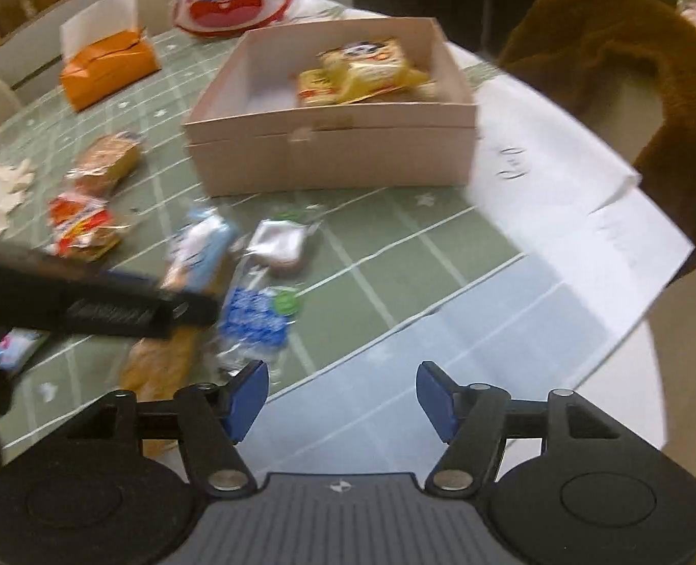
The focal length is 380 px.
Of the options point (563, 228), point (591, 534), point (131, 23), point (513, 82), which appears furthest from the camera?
point (131, 23)

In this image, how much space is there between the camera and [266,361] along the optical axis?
204 mm

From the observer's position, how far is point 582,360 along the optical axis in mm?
185

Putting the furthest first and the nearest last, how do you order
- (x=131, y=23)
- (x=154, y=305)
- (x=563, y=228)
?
(x=131, y=23) > (x=563, y=228) > (x=154, y=305)

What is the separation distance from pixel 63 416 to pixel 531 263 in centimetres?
32.2

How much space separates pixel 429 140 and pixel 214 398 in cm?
20.6

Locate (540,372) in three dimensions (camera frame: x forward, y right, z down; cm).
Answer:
(18.6, 10.6, 4.9)

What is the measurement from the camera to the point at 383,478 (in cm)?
5.7

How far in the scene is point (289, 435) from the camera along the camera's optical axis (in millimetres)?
180

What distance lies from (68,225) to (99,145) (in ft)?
0.280

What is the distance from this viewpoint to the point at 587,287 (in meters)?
0.211

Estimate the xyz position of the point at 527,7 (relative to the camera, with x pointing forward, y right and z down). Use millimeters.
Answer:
(1575, 1045, -1572)

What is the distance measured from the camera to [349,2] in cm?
124.5

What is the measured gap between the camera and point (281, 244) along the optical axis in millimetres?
231

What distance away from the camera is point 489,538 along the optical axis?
4.2cm

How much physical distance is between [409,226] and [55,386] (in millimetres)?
271

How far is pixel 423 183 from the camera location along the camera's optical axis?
26.4cm

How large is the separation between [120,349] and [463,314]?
21.6cm

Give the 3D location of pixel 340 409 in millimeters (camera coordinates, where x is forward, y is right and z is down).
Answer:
(186, -3, 65)

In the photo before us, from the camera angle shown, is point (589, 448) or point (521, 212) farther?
point (521, 212)

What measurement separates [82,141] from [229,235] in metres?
0.350

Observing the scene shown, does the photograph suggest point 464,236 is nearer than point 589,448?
No

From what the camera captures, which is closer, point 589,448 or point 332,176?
point 589,448
